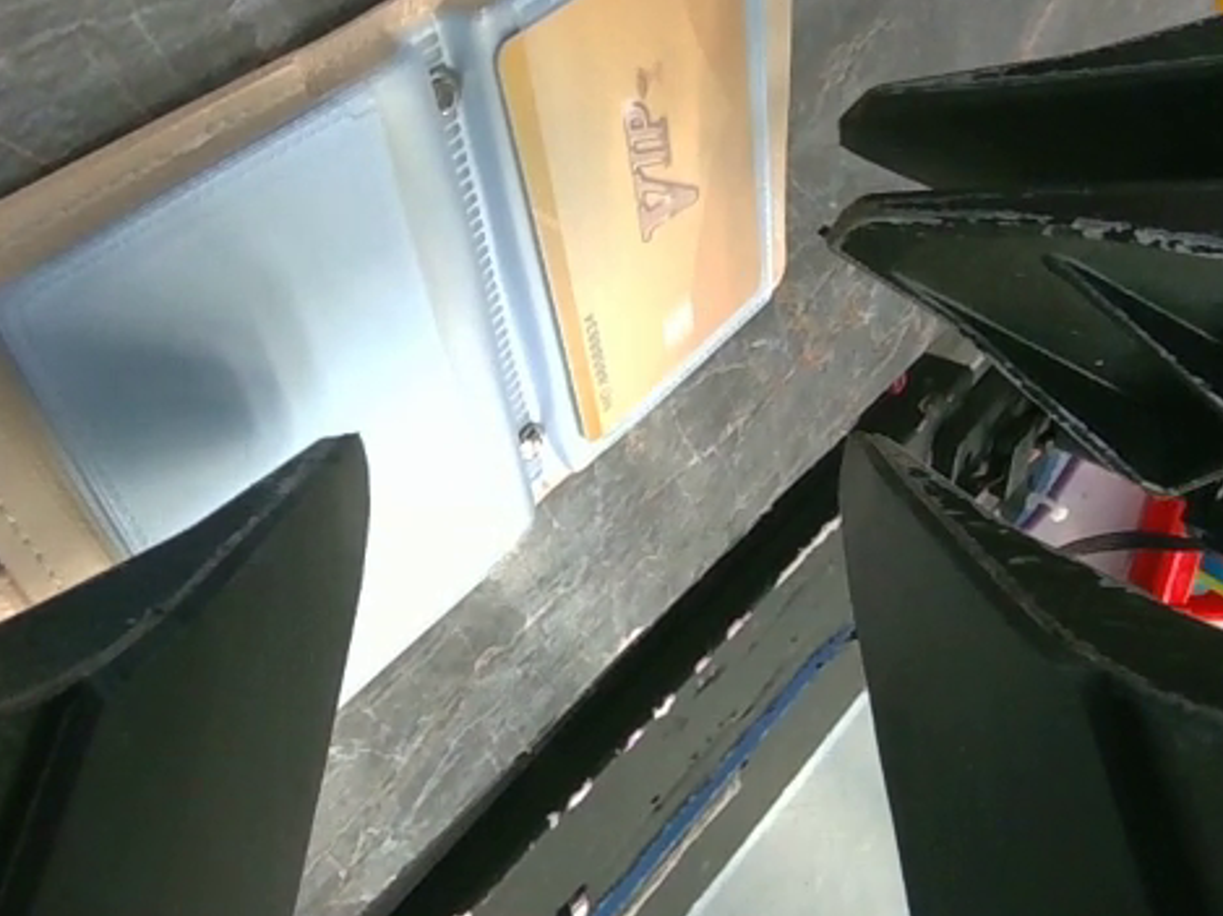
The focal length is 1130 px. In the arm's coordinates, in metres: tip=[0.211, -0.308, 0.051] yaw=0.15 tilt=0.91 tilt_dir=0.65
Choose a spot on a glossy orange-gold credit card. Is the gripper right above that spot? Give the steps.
Glossy orange-gold credit card: pixel (627, 71)
Spot straight below the gripper: (424, 370)
Error right in the picture: about 0.044 m
Error up in the picture: about 0.037 m
Picture right, in the arm's axes = (cos(yaw), sin(yaw)) = (cos(0.15), sin(0.15)) = (0.989, 0.149)
Picture up, in the arm's axes = (-sin(yaw), cos(yaw)) = (-0.149, 0.989)
Move = error right * picture right + error up * picture up = 0.044 * (0.989, 0.149) + 0.037 * (-0.149, 0.989) = (0.038, 0.043) m
New position = tip + move = (0.211, -0.308) + (0.038, 0.043) = (0.249, -0.265) m
Length of the move = sqrt(0.038^2 + 0.043^2) = 0.057 m
Lined up (within 0.02 m)? 0.057 >= 0.02, so no
